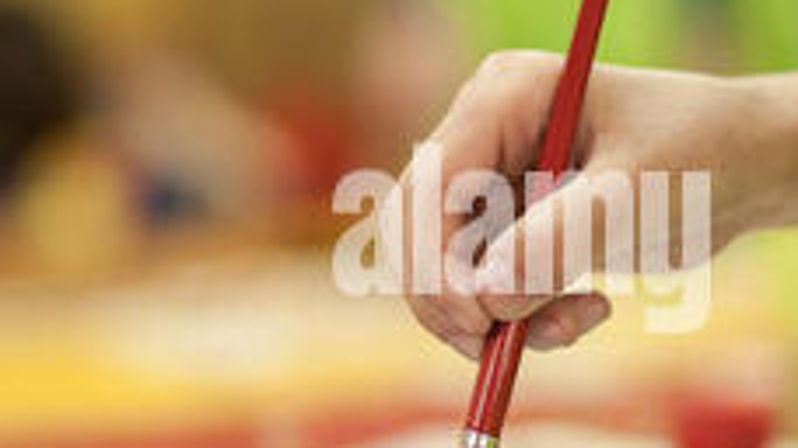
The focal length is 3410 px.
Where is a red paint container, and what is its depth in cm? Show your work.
Pixel: (719, 428)
Endpoints: (673, 428), (771, 428)
Span in pixels = 771 − 673 = 98 px
True span ≈ 3.2 cm
Distance from the camera = focal length × true span / span in pixels = 3410 × 3.2 / 98 = 111.3 cm
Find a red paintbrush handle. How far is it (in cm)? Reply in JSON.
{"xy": [558, 131], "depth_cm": 86.1}
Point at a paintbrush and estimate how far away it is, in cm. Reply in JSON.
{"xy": [512, 330], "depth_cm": 84.4}
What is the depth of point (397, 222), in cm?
86.2
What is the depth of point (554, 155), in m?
0.861
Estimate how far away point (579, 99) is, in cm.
86.2
